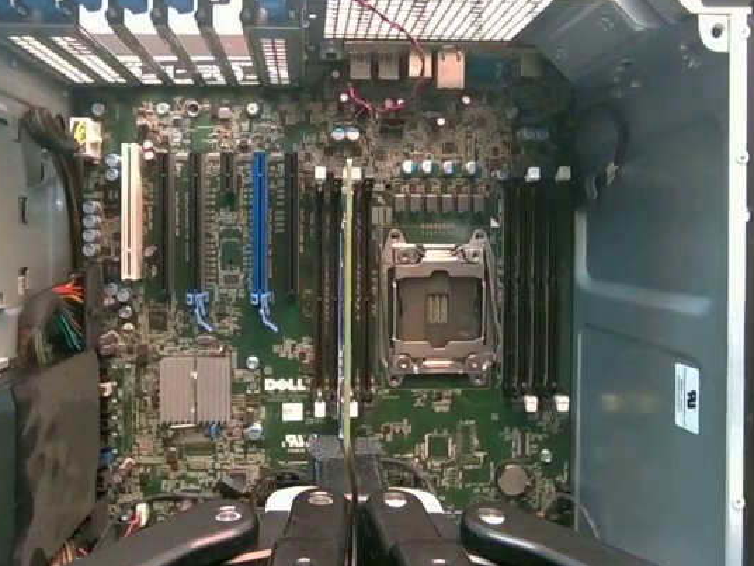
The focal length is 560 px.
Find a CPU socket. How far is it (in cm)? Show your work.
Pixel: (438, 330)
Endpoints: (439, 245), (439, 374)
Apparent size = 374 − 245 = 129 px
True size ≈ 8.4 cm
Depth = focal length × true size ÷ apparent size = 560 × 8.4 ÷ 129 = 36.5 cm
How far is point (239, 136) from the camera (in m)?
0.362
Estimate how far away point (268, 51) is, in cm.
28.5
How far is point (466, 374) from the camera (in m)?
0.364
